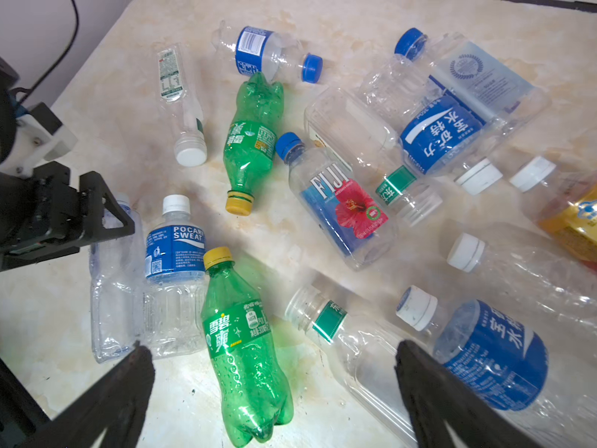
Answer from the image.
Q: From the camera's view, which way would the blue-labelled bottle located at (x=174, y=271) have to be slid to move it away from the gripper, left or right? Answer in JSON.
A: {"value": "left"}
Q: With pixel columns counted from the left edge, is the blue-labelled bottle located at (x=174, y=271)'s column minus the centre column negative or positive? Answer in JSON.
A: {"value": "negative"}
